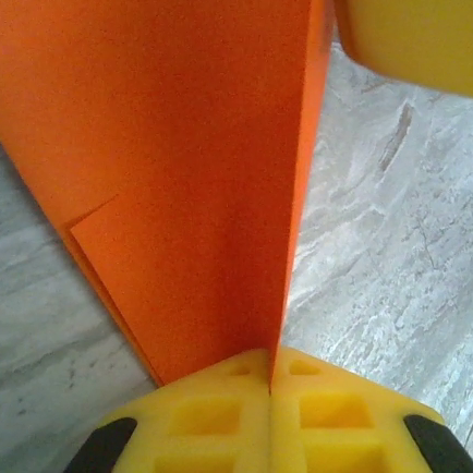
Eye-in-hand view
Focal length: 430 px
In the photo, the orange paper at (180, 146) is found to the left of the gripper.
